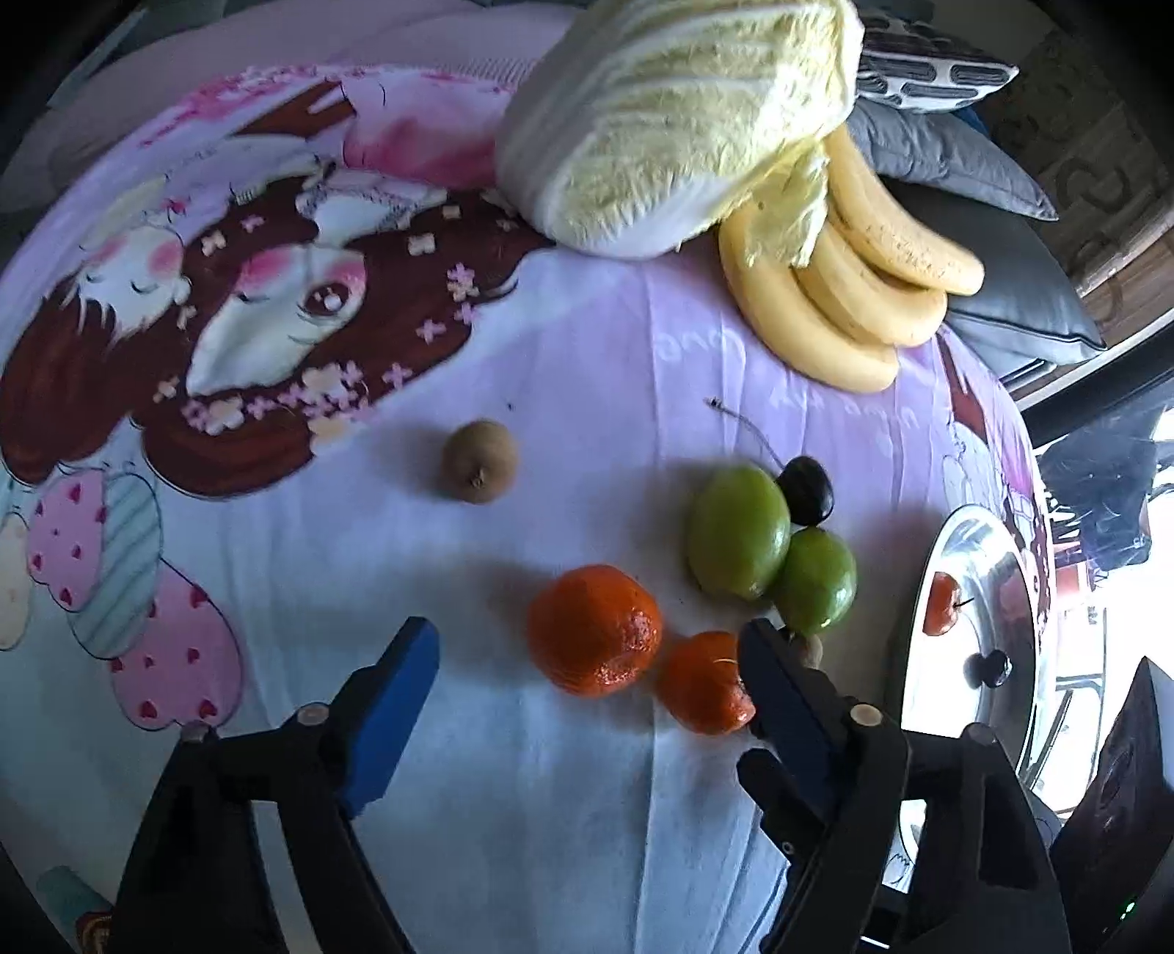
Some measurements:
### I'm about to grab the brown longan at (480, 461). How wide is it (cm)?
2.4 cm

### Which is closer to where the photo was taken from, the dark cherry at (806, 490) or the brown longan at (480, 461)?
the brown longan

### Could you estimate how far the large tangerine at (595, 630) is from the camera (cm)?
11.9 cm

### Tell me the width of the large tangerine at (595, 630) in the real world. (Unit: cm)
4.0 cm

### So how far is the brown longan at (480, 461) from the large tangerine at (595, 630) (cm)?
6.1 cm

